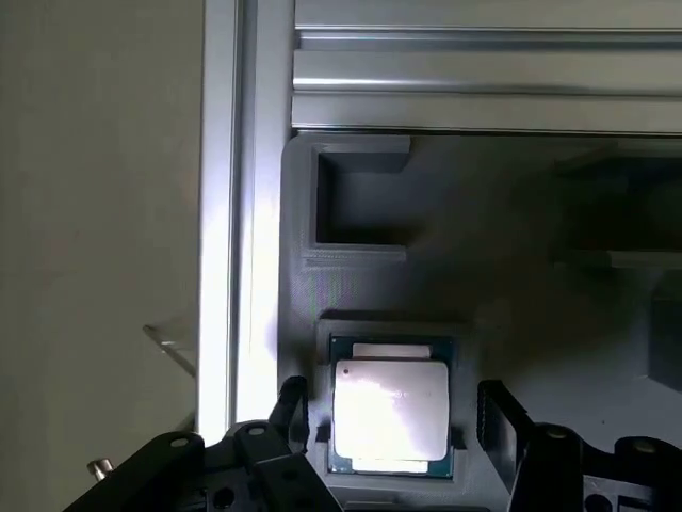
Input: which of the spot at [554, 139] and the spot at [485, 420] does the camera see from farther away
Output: spot at [554, 139]
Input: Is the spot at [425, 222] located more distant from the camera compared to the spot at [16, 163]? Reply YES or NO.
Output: NO
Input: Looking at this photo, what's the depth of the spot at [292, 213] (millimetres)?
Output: 164
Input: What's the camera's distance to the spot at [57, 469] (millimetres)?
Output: 995
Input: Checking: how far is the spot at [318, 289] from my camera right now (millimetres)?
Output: 165
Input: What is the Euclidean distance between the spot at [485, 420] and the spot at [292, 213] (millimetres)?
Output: 99
